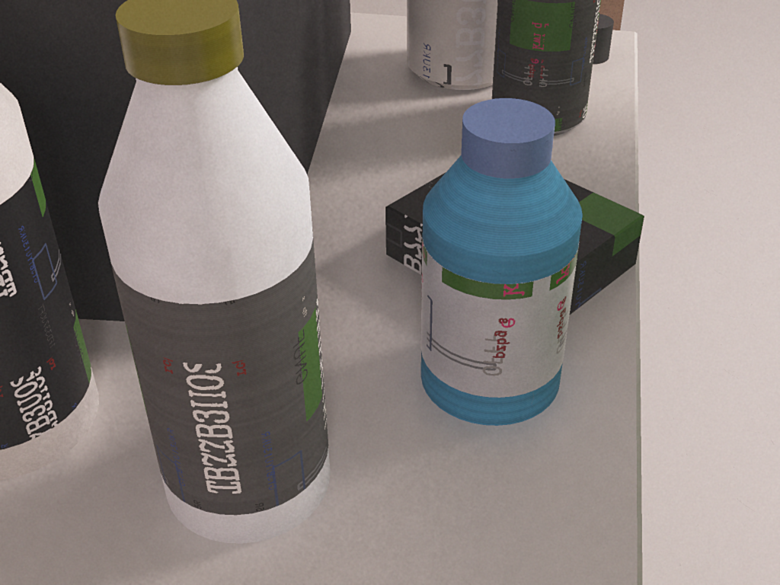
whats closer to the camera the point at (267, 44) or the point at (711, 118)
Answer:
The point at (267, 44)
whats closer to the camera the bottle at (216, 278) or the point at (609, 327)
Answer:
The bottle at (216, 278)
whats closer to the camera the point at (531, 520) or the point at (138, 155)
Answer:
The point at (138, 155)
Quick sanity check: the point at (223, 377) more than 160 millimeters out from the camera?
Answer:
Yes
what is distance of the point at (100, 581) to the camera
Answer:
About 319 millimeters
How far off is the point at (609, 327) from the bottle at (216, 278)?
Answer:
About 208 millimeters
